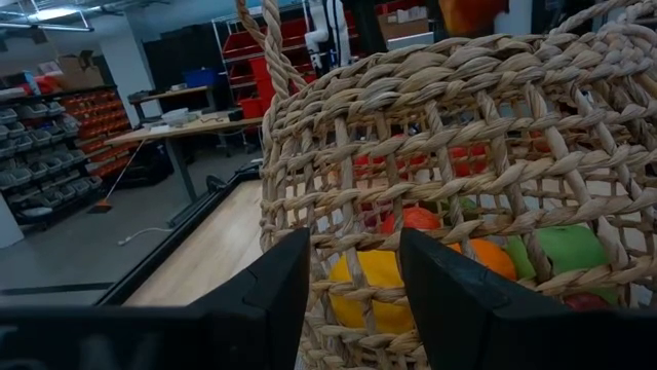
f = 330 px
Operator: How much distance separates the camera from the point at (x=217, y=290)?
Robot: 0.07 meters
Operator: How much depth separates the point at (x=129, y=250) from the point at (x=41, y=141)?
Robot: 0.93 meters
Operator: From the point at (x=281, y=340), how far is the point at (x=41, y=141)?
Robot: 4.53 meters
